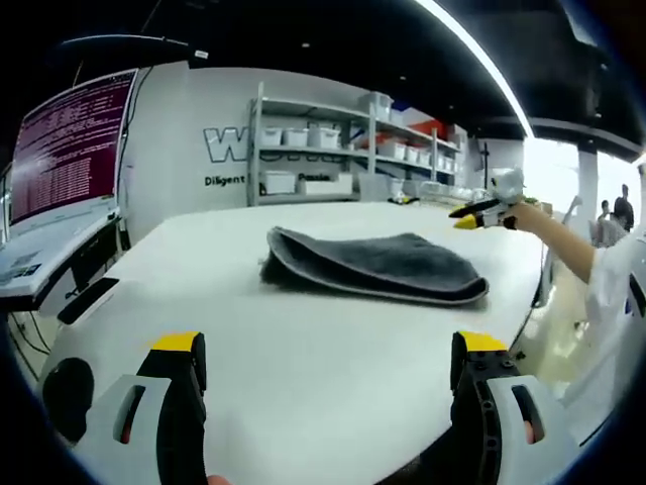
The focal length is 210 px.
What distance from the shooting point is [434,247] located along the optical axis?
1.273ft

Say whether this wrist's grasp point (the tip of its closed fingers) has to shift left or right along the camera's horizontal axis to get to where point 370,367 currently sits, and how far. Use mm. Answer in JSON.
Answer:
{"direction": "right", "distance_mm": 41}

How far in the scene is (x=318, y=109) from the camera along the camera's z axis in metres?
2.336

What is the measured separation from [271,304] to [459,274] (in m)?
0.292

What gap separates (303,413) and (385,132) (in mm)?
3967

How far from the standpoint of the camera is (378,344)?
197mm

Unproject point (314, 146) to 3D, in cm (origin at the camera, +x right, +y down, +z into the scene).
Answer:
(-16.1, -116.0, 241.9)

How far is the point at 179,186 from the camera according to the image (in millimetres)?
2147

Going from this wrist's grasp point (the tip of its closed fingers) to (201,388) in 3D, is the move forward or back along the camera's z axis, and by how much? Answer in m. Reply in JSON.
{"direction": "back", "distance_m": 0.054}

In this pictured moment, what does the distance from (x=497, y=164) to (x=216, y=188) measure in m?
6.720

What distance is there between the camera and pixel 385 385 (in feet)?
0.475

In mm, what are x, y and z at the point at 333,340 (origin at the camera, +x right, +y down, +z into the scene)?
(6, 100, 204)

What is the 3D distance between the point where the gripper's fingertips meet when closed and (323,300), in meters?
0.157

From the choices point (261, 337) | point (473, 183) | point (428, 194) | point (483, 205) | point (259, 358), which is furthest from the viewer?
point (473, 183)

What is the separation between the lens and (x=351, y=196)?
9.092 ft

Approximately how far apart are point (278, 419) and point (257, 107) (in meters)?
2.447

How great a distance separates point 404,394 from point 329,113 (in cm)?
301.1

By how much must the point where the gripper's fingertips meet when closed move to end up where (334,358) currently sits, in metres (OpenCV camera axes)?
(0.009, 0.058, 0.055)

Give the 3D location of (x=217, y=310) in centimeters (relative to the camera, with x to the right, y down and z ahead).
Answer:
(-14.0, 8.7, 23.7)

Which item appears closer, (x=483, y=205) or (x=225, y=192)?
(x=483, y=205)

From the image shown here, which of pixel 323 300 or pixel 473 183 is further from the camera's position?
pixel 473 183

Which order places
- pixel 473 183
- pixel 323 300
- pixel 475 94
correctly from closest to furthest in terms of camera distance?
pixel 323 300 < pixel 475 94 < pixel 473 183

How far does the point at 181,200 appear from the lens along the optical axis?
87.10 inches

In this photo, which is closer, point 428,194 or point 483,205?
point 483,205

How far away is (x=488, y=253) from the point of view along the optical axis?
46.0 centimetres

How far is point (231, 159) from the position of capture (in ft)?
7.965

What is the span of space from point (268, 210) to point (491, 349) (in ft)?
3.404
